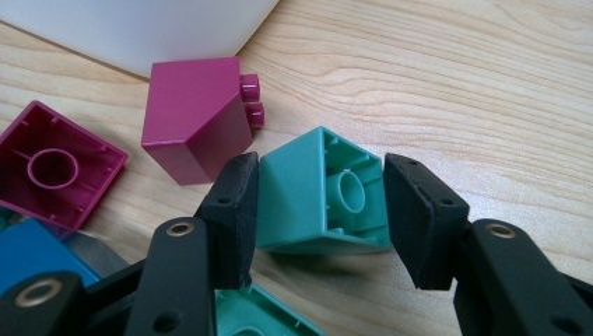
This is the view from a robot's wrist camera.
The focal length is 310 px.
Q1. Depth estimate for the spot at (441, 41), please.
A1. 144 millimeters

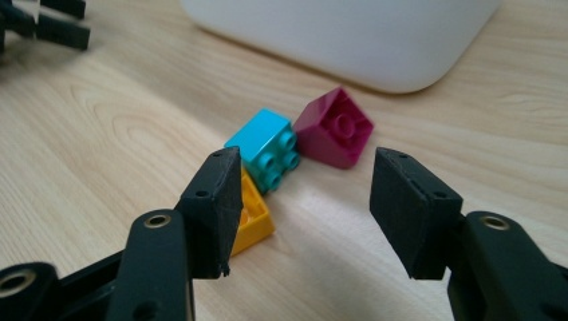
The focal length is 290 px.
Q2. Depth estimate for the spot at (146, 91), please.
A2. 235 millimeters

